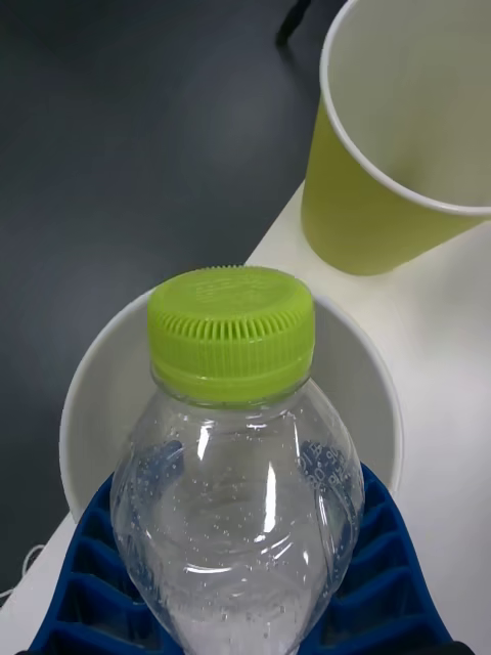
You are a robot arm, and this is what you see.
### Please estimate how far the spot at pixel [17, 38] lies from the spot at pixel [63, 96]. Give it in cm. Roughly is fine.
Approx. 29 cm.

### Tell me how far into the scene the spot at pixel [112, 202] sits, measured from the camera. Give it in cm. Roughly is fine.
Approx. 128 cm.

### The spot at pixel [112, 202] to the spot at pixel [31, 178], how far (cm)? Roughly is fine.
Approx. 28 cm.

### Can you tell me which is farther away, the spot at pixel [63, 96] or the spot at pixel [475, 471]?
The spot at pixel [63, 96].

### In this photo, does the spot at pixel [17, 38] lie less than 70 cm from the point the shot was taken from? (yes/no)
No.

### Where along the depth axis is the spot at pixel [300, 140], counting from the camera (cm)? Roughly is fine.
Approx. 131 cm.

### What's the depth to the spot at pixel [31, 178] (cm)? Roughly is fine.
Approx. 130 cm.

